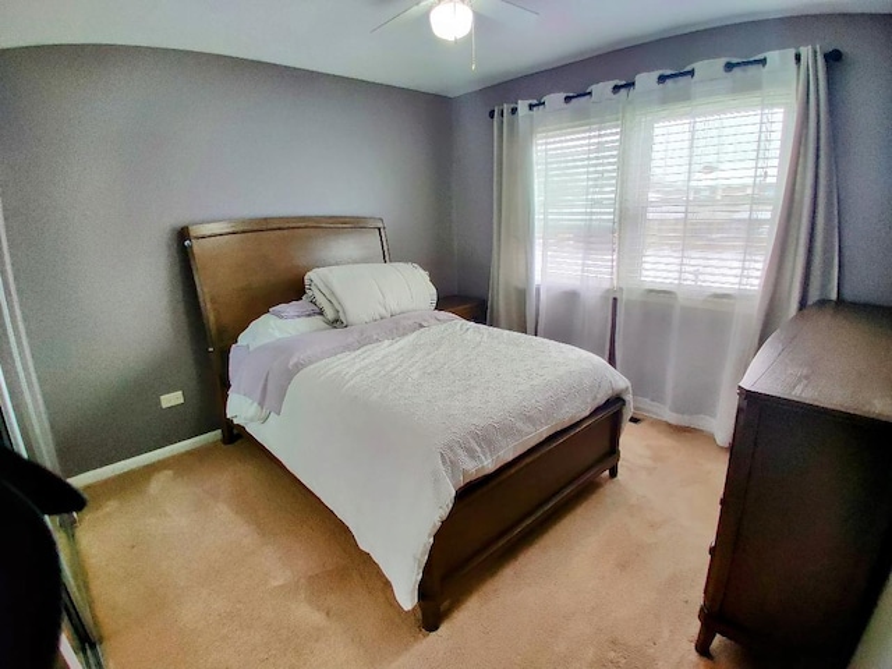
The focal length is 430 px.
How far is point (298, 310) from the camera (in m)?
2.660
